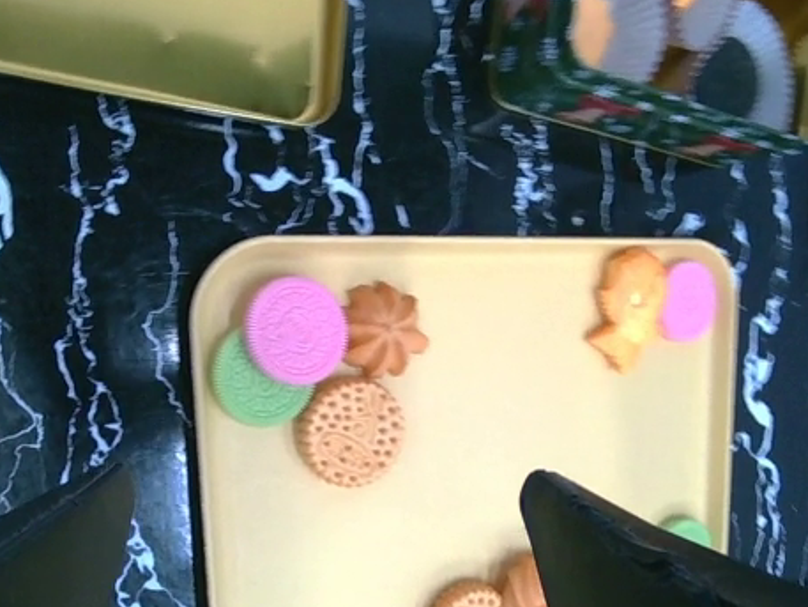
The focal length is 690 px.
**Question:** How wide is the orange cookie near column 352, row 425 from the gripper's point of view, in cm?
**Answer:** 5 centimetres

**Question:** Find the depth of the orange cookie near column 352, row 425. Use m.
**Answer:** 0.30 metres

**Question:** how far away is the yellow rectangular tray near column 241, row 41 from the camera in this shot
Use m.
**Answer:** 0.27 metres

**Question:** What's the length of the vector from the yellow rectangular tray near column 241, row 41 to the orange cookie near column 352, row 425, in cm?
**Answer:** 16 centimetres

